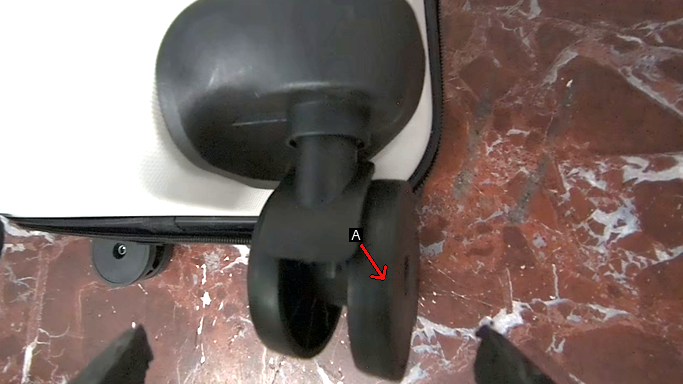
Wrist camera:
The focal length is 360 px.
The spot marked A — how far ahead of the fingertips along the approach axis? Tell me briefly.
Roughly 7 millimetres.
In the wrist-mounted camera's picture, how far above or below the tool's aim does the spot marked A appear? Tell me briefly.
Jog 15 millimetres up.
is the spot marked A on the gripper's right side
Yes
